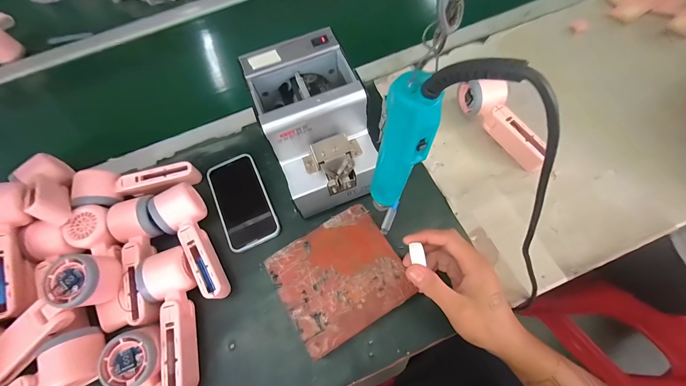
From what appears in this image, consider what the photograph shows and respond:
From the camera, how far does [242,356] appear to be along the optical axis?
0.367m

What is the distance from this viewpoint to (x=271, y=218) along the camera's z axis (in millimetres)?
421

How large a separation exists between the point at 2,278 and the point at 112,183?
15.4 centimetres

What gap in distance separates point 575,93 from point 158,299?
0.742 meters

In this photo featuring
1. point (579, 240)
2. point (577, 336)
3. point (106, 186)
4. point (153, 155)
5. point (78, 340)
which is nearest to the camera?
point (78, 340)

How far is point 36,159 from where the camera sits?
41.7 centimetres

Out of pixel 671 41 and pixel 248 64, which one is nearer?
pixel 248 64

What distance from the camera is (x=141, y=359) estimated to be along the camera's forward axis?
1.058 ft

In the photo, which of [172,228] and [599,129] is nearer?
[172,228]

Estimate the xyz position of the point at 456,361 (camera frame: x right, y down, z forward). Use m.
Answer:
(0.191, 0.282, 0.489)

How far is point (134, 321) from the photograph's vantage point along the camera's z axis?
351mm

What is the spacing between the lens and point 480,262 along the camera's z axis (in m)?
0.308

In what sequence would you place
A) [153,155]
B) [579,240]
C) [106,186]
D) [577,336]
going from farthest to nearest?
[577,336] → [153,155] → [106,186] → [579,240]

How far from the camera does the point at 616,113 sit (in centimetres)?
50.5

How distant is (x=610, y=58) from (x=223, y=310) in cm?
76.3

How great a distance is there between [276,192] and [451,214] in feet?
0.843

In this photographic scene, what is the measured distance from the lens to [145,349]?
32.5 cm

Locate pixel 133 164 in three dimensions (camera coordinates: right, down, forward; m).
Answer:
(-0.342, -0.046, 0.475)

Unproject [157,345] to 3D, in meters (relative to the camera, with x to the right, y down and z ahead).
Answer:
(-0.211, 0.173, 0.331)

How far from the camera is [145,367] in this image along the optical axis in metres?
0.321

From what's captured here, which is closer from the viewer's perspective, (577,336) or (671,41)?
(671,41)

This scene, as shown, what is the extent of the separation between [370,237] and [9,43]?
2.753 feet

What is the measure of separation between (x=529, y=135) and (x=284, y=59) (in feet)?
1.123
